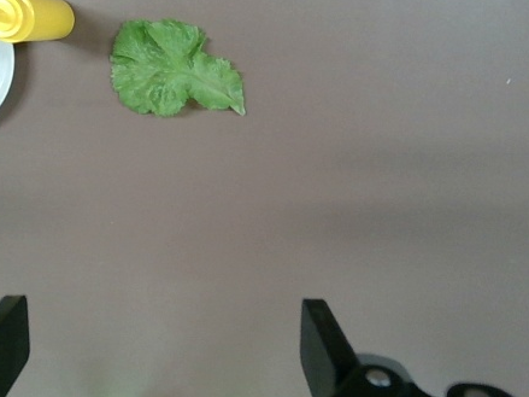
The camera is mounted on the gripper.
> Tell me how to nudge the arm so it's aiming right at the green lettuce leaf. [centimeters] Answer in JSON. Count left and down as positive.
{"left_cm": 2.8, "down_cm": -9.8}
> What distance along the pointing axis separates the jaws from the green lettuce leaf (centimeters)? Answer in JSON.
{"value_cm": 39.6}
